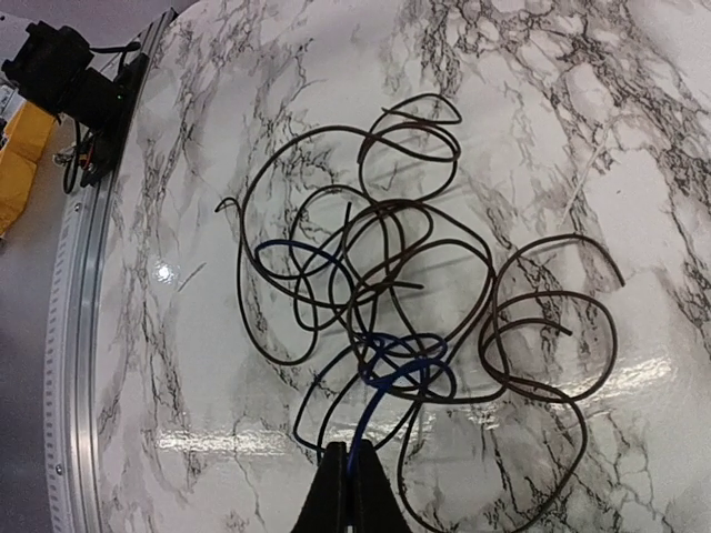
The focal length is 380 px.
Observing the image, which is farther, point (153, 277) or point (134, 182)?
point (134, 182)

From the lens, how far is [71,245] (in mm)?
340

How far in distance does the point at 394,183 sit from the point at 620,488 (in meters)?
0.17

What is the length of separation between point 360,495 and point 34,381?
0.43m

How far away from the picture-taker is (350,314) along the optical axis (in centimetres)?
17.3

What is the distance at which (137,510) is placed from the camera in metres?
0.20

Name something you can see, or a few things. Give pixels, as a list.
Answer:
- blue cable (376,399)

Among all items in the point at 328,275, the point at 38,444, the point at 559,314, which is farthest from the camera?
the point at 38,444

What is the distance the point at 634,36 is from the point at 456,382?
21.3cm

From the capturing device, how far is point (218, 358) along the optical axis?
0.20 metres

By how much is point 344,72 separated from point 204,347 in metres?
0.19

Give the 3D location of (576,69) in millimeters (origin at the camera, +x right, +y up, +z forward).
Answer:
(121, 102, 159)

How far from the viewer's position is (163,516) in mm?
185

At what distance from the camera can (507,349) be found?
140 mm

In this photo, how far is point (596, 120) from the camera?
14.8 cm

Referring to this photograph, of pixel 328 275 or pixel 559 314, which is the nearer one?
pixel 559 314

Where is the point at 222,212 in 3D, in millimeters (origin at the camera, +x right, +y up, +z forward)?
(-78, 33, 234)

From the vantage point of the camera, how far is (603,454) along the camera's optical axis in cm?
10.9
